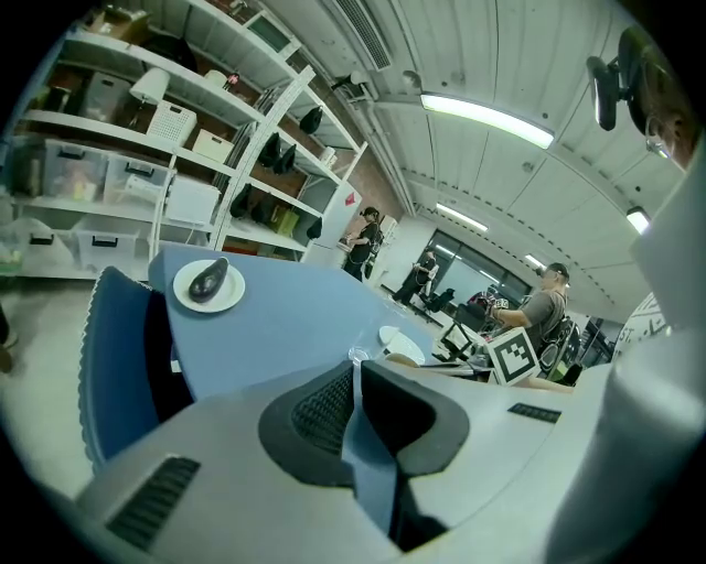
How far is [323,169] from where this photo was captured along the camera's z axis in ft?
4.570

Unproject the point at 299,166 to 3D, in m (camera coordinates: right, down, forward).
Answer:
(-0.651, -1.373, 1.721)

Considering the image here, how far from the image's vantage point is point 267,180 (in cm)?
157.4

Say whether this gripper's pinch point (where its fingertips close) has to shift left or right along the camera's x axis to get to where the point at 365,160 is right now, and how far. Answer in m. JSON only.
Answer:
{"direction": "right", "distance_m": 0.196}

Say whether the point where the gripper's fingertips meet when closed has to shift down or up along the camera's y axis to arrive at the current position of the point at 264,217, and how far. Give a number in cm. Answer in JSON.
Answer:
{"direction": "up", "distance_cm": 56.0}

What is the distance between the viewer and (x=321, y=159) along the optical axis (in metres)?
1.373

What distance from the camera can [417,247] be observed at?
15.694 feet

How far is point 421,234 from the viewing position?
4.738 metres

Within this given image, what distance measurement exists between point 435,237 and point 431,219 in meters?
0.547

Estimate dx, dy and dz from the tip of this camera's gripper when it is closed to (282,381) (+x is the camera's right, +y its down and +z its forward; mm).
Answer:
(-99, 77, 76)

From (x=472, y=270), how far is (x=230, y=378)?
5.489 metres

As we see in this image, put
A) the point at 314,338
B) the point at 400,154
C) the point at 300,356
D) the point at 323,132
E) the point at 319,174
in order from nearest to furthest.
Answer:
the point at 300,356 → the point at 314,338 → the point at 323,132 → the point at 319,174 → the point at 400,154

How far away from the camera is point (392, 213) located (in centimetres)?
438.3

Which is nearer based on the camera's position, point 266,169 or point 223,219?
point 223,219

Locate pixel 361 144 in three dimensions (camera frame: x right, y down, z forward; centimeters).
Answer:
(11.8, -217.4, 222.0)

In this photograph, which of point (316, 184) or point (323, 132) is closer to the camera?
point (323, 132)

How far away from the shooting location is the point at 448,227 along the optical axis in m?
4.464

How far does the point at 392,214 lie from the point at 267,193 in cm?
386.5

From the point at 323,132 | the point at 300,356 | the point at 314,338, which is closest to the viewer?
the point at 300,356

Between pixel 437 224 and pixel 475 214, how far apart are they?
153.5 centimetres

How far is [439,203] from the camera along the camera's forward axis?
313.1cm

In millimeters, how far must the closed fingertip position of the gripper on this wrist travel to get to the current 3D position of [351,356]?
210

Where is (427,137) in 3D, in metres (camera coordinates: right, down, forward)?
(1.099, -2.157, 1.910)

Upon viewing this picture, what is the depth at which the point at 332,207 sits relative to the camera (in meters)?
1.806

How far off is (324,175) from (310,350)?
1.957m

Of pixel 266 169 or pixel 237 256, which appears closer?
pixel 237 256

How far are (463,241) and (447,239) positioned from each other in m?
0.492
